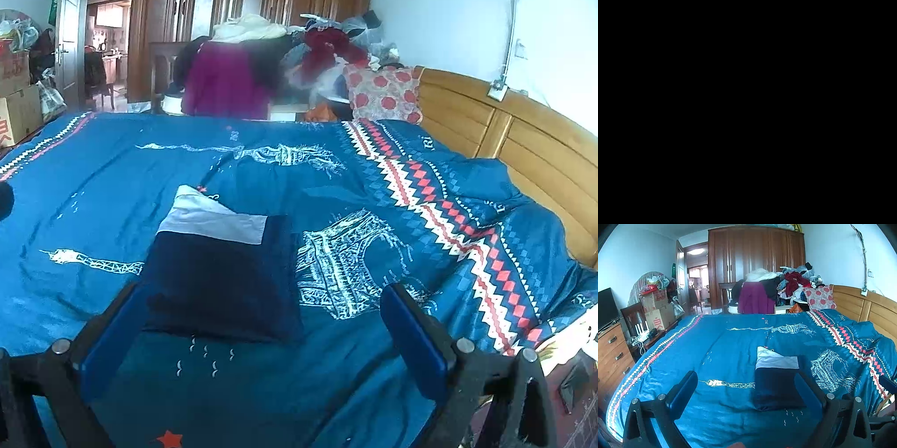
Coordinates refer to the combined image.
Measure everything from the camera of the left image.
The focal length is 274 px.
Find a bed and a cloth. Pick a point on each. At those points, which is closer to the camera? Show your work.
Bed: at (354, 373), depth ≈ 32.8 cm
Cloth: at (221, 280), depth ≈ 44.7 cm
Compare the depths: 32.8 < 44.7
Closer to the camera: bed
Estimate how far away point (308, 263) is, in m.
0.54
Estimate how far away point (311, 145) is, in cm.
112.7
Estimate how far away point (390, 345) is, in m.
0.36
